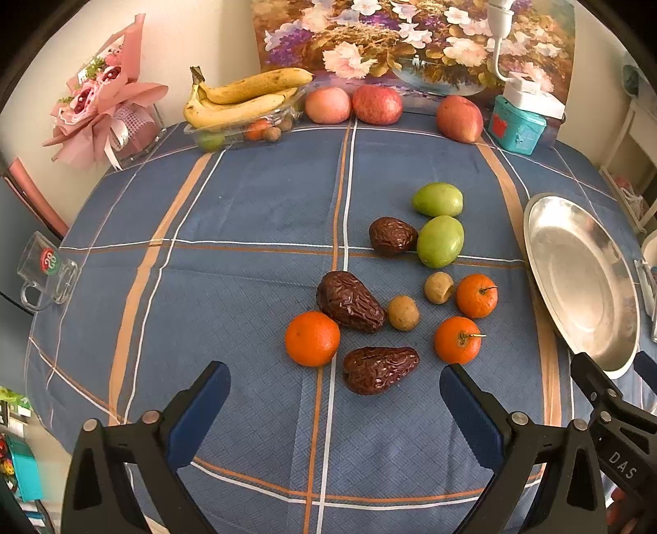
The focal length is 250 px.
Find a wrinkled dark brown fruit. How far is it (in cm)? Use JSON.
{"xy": [343, 297], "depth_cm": 17.6}
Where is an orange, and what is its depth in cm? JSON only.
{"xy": [311, 334], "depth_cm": 16.4}
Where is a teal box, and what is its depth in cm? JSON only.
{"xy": [516, 128], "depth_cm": 25.4}
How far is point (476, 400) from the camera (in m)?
0.075
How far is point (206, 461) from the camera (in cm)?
14.9
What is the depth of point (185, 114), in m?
0.276
